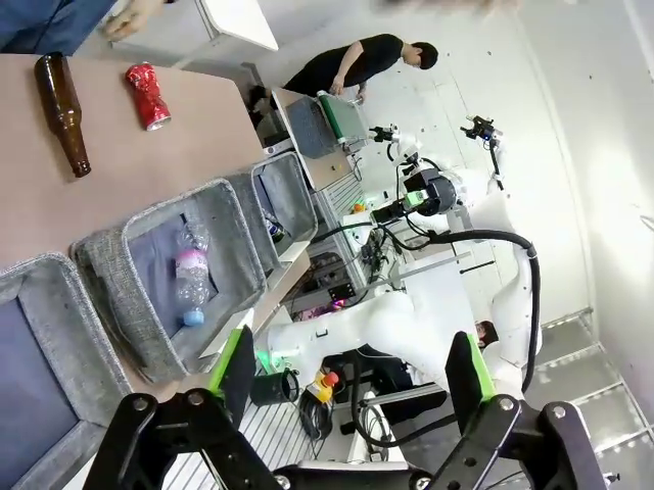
[INFO] camera range to the surface at 419,407: 2.70m.
[INFO] the surface at 513,113 observed depth: 2.66m.
[INFO] Distance (the surface at 557,254, the surface at 424,452): 2.14m.
